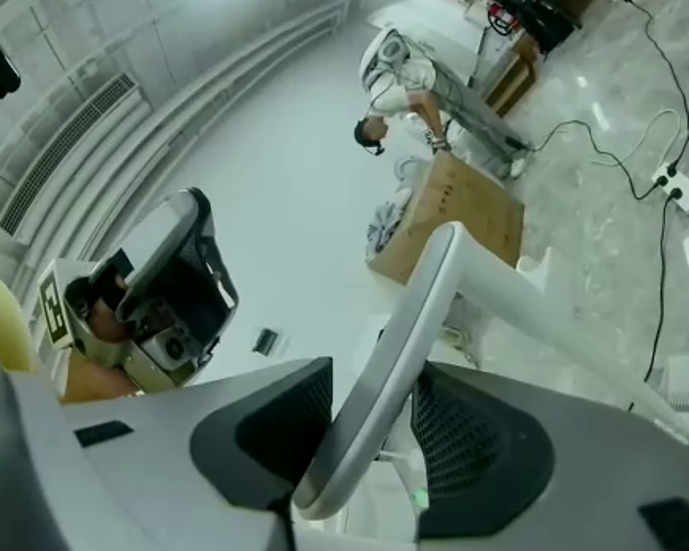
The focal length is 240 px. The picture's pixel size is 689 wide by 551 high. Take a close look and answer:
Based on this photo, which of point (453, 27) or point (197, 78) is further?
point (453, 27)

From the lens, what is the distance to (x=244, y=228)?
5.756ft

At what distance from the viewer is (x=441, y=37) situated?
287.7 cm

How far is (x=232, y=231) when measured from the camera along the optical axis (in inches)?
68.37

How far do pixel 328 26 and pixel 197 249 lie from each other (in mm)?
3958

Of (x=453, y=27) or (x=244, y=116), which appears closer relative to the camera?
(x=244, y=116)

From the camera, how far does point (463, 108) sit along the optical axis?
116.5cm

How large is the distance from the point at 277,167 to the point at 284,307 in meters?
1.170

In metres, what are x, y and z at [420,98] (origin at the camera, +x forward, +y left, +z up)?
(1.129, -0.430, 1.028)

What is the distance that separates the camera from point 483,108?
1144 mm

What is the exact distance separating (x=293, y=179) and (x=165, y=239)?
1932mm

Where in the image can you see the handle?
[409,333]

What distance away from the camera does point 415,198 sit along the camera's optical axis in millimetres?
1216

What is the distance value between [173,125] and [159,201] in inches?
24.69

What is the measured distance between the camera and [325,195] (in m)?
1.893

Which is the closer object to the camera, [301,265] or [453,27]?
[301,265]

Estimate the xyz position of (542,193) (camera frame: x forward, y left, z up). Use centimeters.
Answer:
(104.5, -112.2, 44.0)

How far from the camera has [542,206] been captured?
3.344 ft
